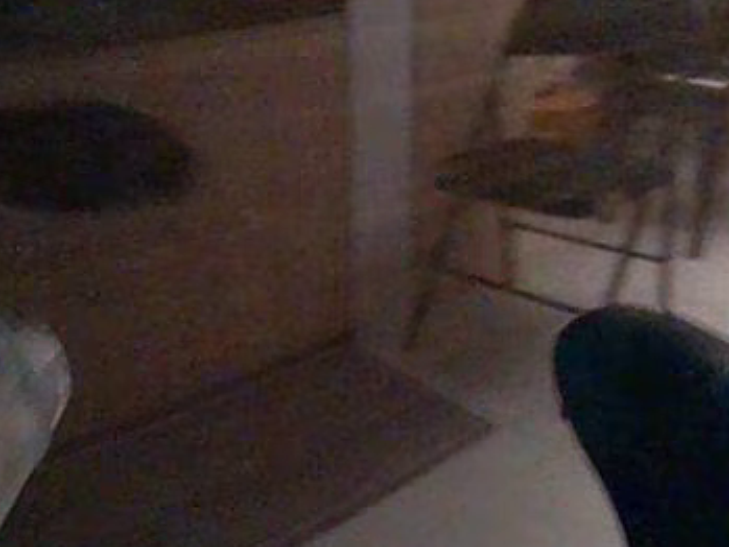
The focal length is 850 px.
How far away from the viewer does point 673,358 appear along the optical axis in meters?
0.08

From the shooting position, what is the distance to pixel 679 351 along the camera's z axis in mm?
84

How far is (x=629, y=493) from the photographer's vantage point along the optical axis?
9.1 cm

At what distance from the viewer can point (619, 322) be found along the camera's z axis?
9.6 cm

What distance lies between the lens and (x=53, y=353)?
0.307 feet

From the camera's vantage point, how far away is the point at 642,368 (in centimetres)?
8.6

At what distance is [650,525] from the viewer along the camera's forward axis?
0.286 ft

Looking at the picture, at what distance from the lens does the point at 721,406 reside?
0.08 m
